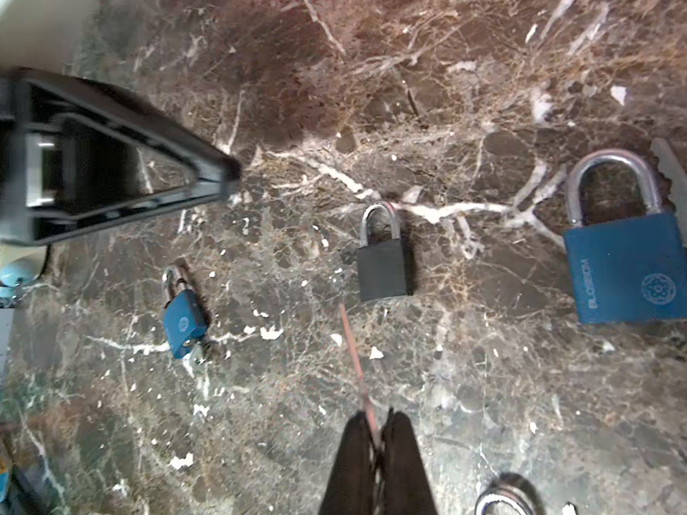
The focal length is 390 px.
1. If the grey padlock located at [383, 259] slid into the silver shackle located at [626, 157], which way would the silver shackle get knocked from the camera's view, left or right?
right
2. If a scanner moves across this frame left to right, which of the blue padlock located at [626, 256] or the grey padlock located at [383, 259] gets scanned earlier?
the grey padlock
